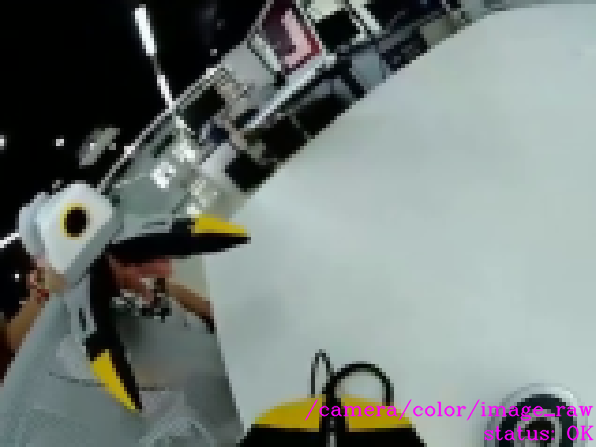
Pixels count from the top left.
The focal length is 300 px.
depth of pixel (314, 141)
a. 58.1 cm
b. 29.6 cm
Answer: a.
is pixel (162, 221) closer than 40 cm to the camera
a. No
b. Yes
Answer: b.
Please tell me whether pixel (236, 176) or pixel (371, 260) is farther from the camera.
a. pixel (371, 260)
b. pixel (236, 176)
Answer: b.
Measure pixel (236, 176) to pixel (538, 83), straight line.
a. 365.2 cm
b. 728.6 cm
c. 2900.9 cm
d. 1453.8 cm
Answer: a.
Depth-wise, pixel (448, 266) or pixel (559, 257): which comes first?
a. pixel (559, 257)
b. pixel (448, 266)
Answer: a.
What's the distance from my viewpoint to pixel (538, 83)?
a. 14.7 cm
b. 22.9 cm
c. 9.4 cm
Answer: b.
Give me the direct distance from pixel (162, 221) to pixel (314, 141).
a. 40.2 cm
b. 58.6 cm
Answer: a.
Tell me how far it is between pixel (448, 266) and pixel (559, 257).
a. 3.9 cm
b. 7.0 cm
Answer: b.
